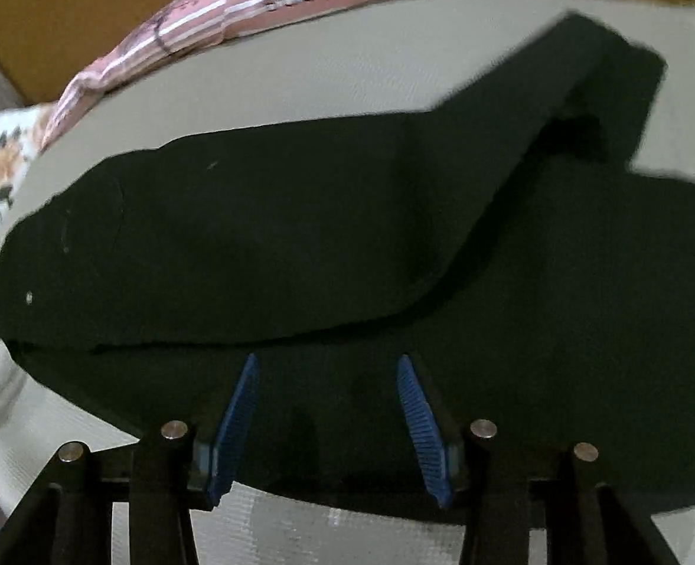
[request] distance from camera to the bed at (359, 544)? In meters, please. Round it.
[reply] 0.13
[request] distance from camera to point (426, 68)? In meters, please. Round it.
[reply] 0.27
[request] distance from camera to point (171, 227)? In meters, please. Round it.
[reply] 0.23
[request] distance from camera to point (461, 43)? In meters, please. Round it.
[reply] 0.27
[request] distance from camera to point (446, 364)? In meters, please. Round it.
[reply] 0.16
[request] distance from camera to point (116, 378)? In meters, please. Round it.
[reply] 0.21
